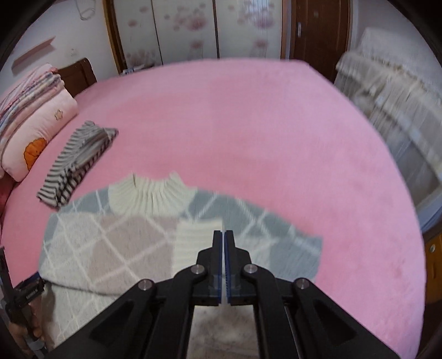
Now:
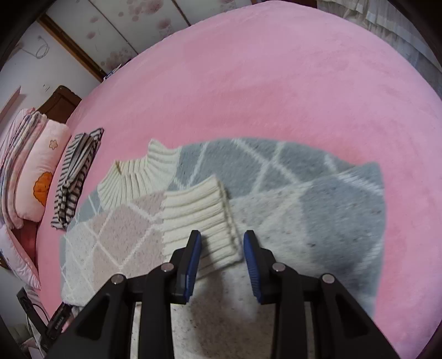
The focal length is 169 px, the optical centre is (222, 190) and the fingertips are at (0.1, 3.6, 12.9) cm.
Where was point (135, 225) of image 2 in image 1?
[149, 234]
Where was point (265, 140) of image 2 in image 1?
[256, 205]
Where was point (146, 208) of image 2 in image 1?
[162, 226]
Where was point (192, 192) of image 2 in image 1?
[201, 225]
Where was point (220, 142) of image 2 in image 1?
[227, 196]
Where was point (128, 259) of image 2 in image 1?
[136, 258]
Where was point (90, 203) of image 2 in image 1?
[97, 198]
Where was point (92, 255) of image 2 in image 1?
[93, 245]
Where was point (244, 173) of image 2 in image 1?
[238, 222]
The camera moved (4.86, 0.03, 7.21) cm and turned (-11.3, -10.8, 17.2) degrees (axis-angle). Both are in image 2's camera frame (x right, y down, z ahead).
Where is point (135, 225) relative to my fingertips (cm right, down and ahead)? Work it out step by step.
In image 1: (149, 234)
Lens distortion: too large to triangulate
Estimated depth ≈ 14.8 cm
Right of the camera ≈ -8.5 cm
Down from the camera ≈ 3.4 cm
From the fingertips = (right, down, depth) - fingertips = (-8.5, 3.4, 14.8) - (0.1, 3.6, 12.9) = (-8.6, -0.2, 1.9) cm
If I closed now, would that point be between the fingertips? no
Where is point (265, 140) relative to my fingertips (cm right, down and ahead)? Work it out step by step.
In image 1: (256, 205)
Lens distortion: small
Without the rotation = (256, 205) rotated by (11.3, 10.8, -17.2) degrees = (289, 155)
Shift in x = 289 - 265 = 24 px
Pixels from centre = 289 - 222 = 67 px
Depth = (focal length * move right - pixels from centre * move ahead) / shift = (169 * 4.86 - 67 * 7.21) / 24 = (821.34 - 483.07) / 24 = 338.27 / 24 = 14.1 cm
Right of the camera ≈ 3.8 cm
Down from the camera ≈ -4.5 cm
From the fingertips = (right, down, depth) - fingertips = (3.8, -4.5, 14.1) - (0.1, 3.6, 12.9) = (3.7, -8.1, 1.2) cm
If I closed now, would that point be between the fingertips? no
